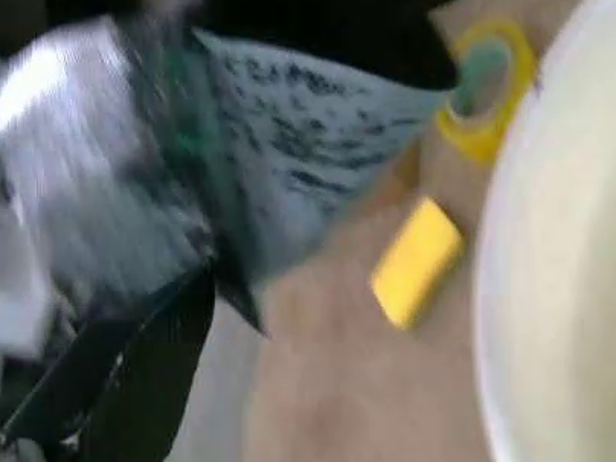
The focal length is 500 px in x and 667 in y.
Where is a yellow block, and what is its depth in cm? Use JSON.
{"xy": [417, 263], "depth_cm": 56.5}
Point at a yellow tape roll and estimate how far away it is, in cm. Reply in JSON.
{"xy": [487, 84], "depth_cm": 57.7}
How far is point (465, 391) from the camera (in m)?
0.513
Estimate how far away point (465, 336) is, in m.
0.530
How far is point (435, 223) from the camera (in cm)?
56.4
